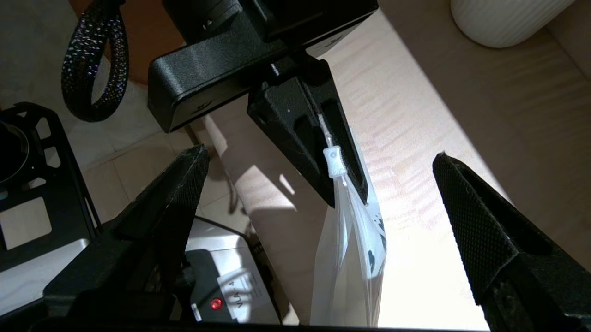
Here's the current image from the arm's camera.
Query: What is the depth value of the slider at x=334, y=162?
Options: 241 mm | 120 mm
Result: 120 mm
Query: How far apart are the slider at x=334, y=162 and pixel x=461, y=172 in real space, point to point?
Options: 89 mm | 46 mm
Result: 46 mm
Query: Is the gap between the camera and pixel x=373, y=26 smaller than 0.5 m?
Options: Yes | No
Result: Yes
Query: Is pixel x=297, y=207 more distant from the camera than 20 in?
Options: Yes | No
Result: No
